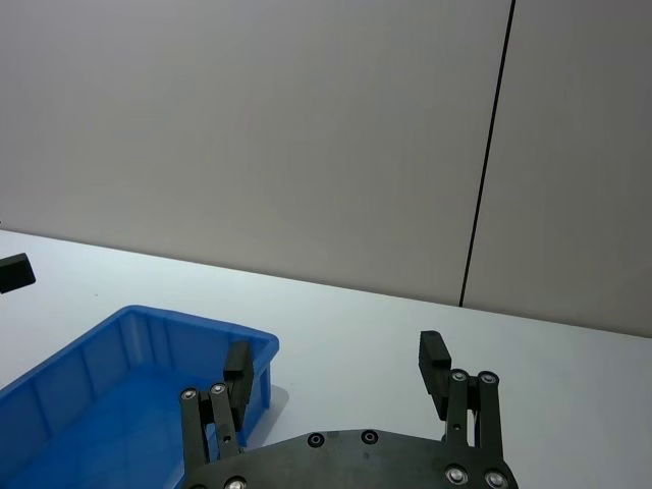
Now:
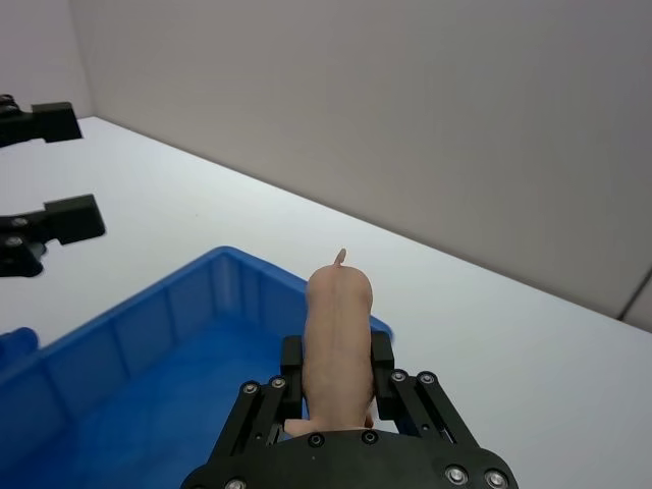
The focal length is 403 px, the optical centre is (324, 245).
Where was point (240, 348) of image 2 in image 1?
[157, 391]
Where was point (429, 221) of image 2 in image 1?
[308, 262]
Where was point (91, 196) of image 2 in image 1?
[23, 254]
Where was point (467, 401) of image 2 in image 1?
[352, 387]
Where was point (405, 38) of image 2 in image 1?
[258, 123]
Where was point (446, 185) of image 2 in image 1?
[314, 230]
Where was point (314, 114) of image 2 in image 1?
[196, 191]
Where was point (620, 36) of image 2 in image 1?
[398, 109]
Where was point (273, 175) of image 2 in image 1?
[168, 249]
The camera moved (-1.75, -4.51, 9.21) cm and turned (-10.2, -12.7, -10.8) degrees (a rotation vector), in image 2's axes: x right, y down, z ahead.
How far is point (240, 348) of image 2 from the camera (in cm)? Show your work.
Same point in image 1: (157, 391)
Lens distortion: small
With the camera's turn undone = (157, 391) rotated by (10.2, 12.7, 10.8) degrees = (243, 285)
Shift in y = 285 - 348 = -63 px
Pixels from centre = 285 - 245 = 40 px
Depth = (focal length * move down - pixels from centre * move ahead) / shift = (403 * (-4.51) - 40 * 9.21) / (-63) = (-1817.53 - 368.4) / (-63) = -2185.93 / (-63) = 34.7 cm
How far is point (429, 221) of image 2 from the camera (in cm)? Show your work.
Same point in image 1: (308, 262)
Lens distortion: small
With the camera's turn undone = (308, 262) rotated by (10.2, 12.7, 10.8) degrees = (402, 195)
Shift in x = 402 - 429 = -27 px
Pixels from centre = 402 - 324 = 78 px
Depth = (focal length * move right - pixels from centre * move ahead) / shift = (403 * (-1.75) - 78 * 9.21) / (-27) = (-705.25 - 718.38) / (-27) = -1423.63 / (-27) = 52.7 cm
